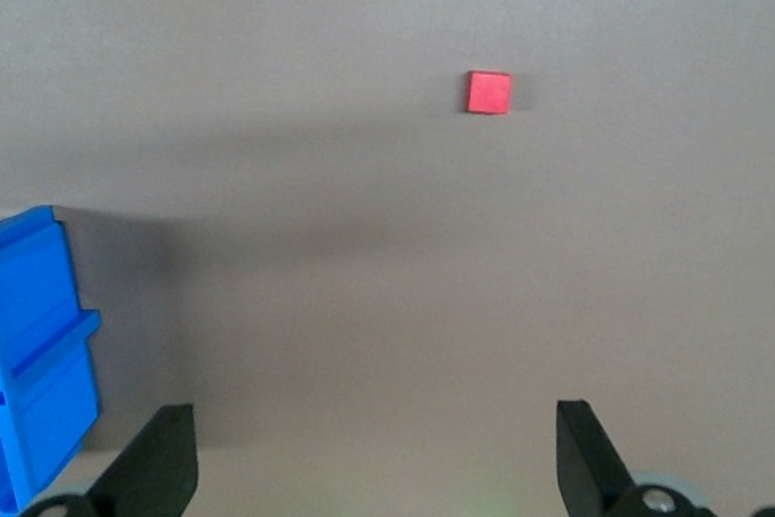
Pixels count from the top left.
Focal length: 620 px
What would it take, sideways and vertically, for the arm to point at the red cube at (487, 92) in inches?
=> 3.0 inches to the right; 3.9 inches up
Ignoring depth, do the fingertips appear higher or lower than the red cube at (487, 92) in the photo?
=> lower
